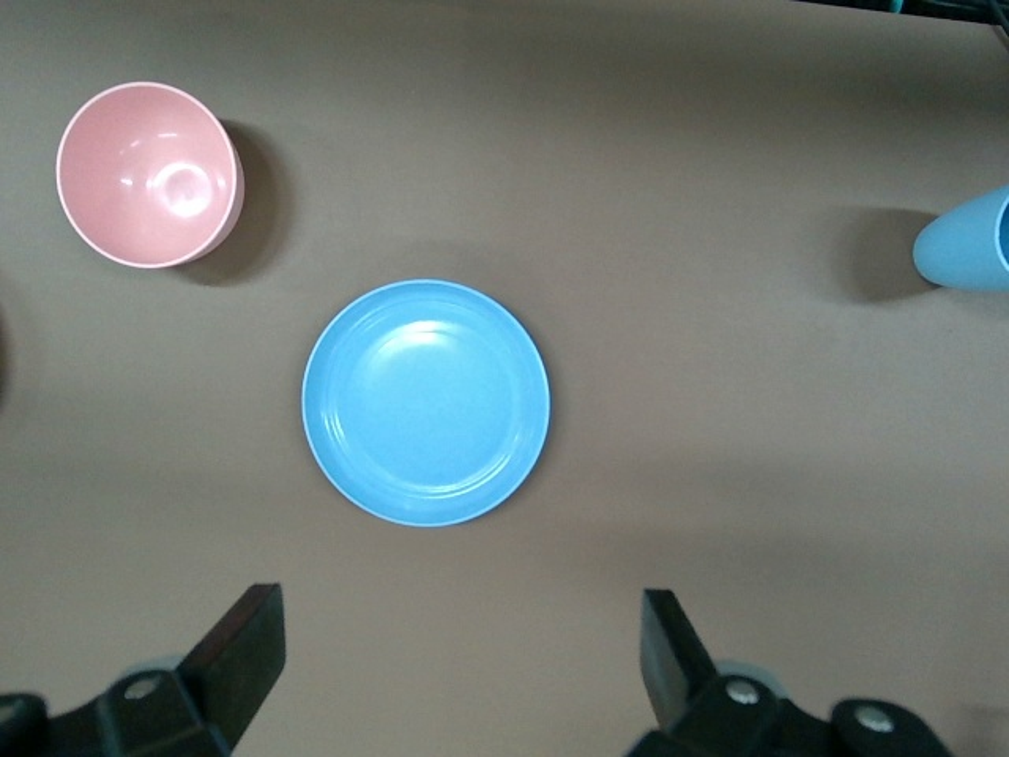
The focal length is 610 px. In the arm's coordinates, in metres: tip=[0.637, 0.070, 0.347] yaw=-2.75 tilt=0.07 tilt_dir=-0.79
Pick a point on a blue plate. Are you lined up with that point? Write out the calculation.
Blue plate: pixel (426, 393)
Spot straight below the gripper: (503, 433)
Gap right in the image ≈ -0.064 m
Gap up in the image ≈ 0.034 m
Image right, in the arm's axes = (cos(yaw), sin(yaw)) = (cos(-2.75), sin(-2.75)) = (-0.924, -0.382)
Image up, in the arm's axes = (-sin(yaw), cos(yaw)) = (0.382, -0.924)
Move = gap right × image right + gap up × image up = -0.064 × (-0.924, -0.382) + 0.034 × (0.382, -0.924) = (0.072, -0.007) m
Target = tip + move = (0.637, 0.070) + (0.072, -0.007) = (0.709, 0.063) m
Distance to move = √(0.072² + (-0.007)²) = 0.072 m
Lined up (within 0.02 m)? 0.072 ≥ 0.02, so no
